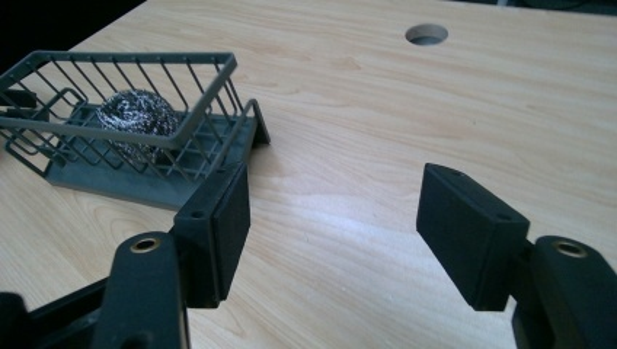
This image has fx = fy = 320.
From this vantage point, how far off is the point at x=368, y=133 in mm? Spell it out.

Three hundred six millimetres

Quick one: depth of the scrubber at x=137, y=115 in mm? Spell it out.

Two hundred thirty-six millimetres

Next, the distance between the scrubber at x=137, y=115 and the point at x=584, y=253. Give it in mm. Spell it out.

Two hundred fifty-nine millimetres

